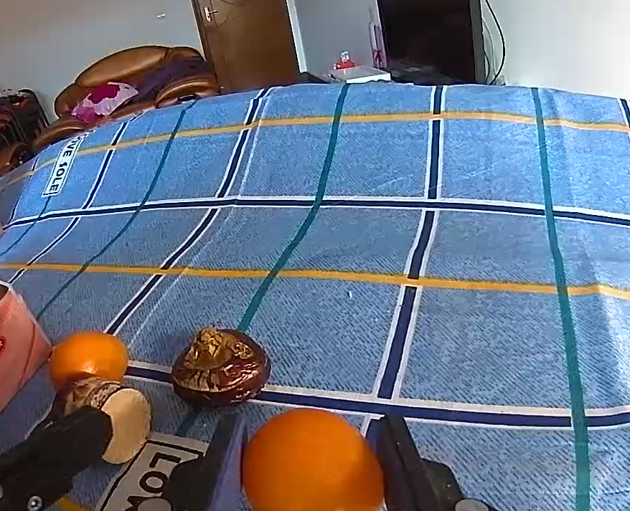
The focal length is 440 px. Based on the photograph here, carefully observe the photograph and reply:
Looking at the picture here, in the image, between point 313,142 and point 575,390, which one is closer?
point 575,390

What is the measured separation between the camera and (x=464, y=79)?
1448 mm

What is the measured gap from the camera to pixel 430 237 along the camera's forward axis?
0.256m

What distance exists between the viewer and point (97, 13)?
3.335 metres

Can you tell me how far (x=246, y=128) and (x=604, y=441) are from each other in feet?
1.112

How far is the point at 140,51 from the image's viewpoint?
11.182 ft

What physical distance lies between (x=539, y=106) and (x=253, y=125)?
231 millimetres

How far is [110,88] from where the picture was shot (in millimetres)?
3137

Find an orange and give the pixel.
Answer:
[314,478]

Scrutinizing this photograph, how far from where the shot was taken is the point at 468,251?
9.39 inches

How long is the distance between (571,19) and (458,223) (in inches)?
49.39

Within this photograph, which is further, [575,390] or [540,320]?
[540,320]

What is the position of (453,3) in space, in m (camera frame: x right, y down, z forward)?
(0.482, -0.904, 1.318)

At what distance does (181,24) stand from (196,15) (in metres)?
0.177

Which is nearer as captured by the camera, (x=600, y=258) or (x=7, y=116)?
(x=600, y=258)

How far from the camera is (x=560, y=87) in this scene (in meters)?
1.199

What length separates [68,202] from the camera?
39.9cm

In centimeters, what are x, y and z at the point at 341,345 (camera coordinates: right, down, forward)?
(1.2, 4.0, 19.7)
